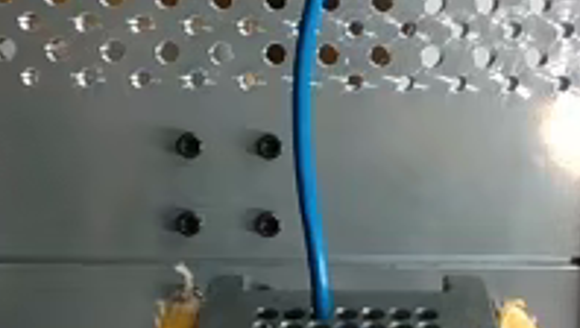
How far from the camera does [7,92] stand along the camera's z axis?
337 millimetres

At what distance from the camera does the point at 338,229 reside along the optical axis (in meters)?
0.343

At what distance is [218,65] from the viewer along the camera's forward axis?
13.22 inches

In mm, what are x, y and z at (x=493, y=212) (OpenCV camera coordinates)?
(80, 19, 342)

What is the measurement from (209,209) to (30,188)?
2.66 inches

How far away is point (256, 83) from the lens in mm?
337

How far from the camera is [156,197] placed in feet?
1.120

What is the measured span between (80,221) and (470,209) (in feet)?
0.495

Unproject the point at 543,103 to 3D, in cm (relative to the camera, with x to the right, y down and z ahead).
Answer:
(9.8, -2.3, 33.8)

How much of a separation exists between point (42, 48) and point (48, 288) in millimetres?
91

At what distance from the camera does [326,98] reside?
1.106 feet

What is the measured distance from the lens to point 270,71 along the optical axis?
13.23 inches

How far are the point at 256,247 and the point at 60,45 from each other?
10.6 centimetres

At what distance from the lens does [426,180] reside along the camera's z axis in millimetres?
341

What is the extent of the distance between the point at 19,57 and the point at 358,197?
13.7 cm

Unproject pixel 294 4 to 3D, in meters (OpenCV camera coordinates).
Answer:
(0.002, -0.059, 0.333)

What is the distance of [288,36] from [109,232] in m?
0.102

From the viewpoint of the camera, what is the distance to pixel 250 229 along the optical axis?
34.3 cm
